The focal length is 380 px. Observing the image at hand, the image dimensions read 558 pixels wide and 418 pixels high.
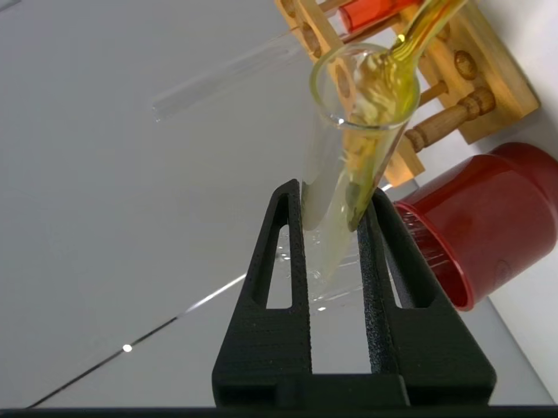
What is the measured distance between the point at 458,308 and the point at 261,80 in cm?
32.0

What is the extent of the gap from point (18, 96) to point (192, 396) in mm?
385

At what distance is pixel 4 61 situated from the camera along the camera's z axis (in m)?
0.429

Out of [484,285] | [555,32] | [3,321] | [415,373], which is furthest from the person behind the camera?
[3,321]

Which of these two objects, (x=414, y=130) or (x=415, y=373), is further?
(x=414, y=130)

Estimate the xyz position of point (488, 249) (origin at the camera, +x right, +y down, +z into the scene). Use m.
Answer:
(0.119, 0.023, 0.205)

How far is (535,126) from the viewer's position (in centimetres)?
21.9

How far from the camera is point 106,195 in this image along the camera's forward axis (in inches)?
16.67

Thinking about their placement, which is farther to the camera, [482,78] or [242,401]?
[482,78]

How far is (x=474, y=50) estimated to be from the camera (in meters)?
0.211

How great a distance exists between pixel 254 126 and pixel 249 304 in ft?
1.194

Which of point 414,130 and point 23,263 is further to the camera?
point 23,263

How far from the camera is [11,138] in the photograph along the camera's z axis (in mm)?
424

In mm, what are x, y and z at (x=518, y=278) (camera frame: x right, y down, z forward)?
(230, 67, 347)

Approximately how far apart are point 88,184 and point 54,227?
2.30 inches

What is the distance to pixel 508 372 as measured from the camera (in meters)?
0.421

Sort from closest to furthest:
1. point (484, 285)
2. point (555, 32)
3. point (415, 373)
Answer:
1. point (415, 373)
2. point (555, 32)
3. point (484, 285)

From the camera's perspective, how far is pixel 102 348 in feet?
1.363

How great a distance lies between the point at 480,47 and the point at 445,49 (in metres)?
0.027

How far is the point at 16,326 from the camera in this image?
0.414m

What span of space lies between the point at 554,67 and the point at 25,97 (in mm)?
491

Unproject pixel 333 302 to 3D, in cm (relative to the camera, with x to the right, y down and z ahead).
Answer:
(6.2, 10.5, 41.7)

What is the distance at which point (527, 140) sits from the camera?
0.231m
